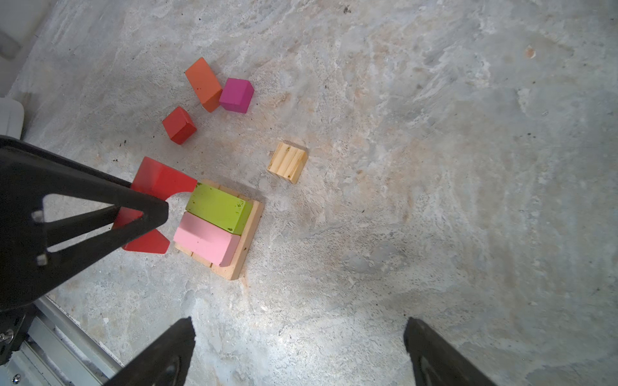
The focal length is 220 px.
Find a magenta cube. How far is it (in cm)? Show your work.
Location: (237, 94)
Opposite edges: (222, 90), (250, 100)
Size in the image = √((250 − 222)² + (100 − 90)²) = 30 px
Actual size ≈ 3.4 cm
Depth = focal length × actual size ÷ size in the image = 220 × 3.4 ÷ 30 = 24.9 cm
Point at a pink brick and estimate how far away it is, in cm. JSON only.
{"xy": [211, 243], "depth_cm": 19.8}
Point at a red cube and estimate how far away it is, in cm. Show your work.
Location: (179, 125)
Opposite edges: (169, 114), (188, 136)
Size in the image = √((188 − 169)² + (136 − 114)²) = 29 px
Actual size ≈ 3.5 cm
Depth = focal length × actual size ÷ size in the image = 220 × 3.5 ÷ 29 = 26.6 cm
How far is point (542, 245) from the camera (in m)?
0.16
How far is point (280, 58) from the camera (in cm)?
25.6
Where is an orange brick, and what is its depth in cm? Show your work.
Location: (200, 75)
Opposite edges: (193, 64), (217, 107)
Size in the image = √((217 − 193)² + (107 − 64)²) = 49 px
Actual size ≈ 6.3 cm
Depth = focal length × actual size ÷ size in the image = 220 × 6.3 ÷ 49 = 28.3 cm
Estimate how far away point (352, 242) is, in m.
0.20
